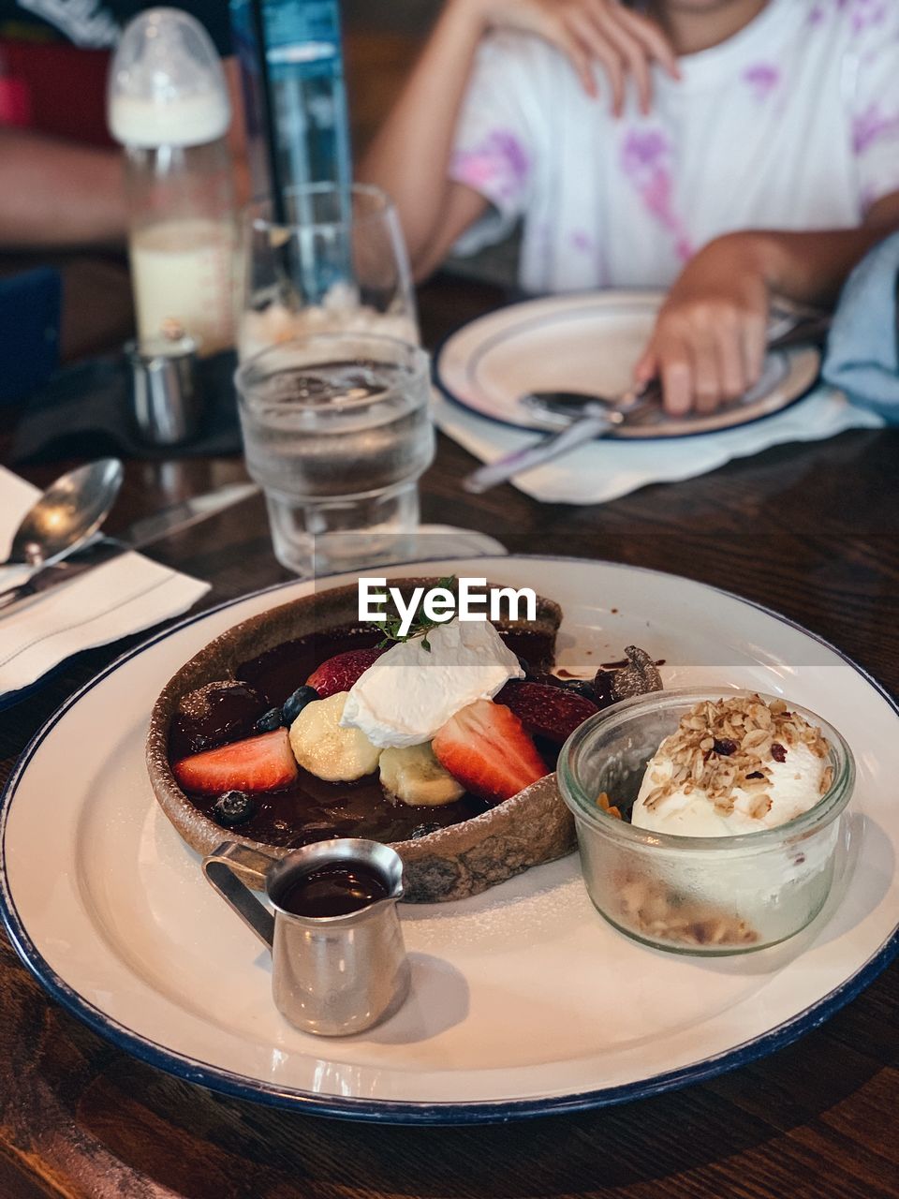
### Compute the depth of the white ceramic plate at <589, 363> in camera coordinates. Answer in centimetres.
Roughly 107.6cm.

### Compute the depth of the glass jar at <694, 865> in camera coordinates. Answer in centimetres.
Roughly 65.7cm.

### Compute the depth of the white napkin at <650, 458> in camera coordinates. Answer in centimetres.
Roughly 95.2cm.

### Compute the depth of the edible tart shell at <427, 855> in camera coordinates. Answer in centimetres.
Roughly 68.3cm.

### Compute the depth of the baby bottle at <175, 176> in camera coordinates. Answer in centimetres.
Roughly 102.9cm.

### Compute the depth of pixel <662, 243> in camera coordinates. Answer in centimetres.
Roughly 132.0cm.

